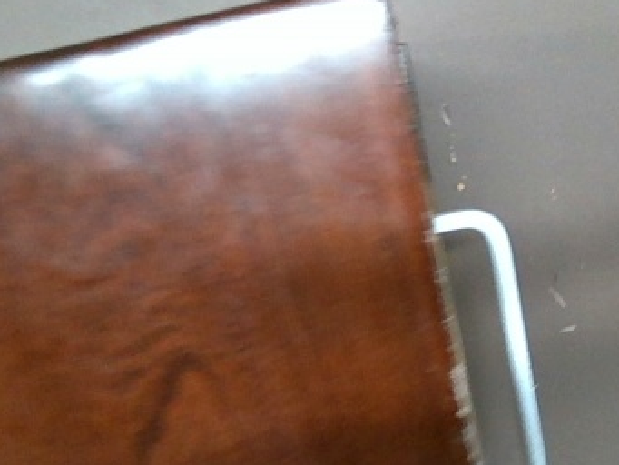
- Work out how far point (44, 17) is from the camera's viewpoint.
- Approx. 18.1 in.
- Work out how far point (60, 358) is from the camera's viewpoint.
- Approx. 10.5 in.
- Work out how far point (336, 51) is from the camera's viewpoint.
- Approx. 9.8 in.
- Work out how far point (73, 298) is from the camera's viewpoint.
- Approx. 10.4 in.
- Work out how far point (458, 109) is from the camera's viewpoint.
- Approx. 17.7 in.
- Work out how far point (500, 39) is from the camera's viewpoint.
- Approx. 17.4 in.
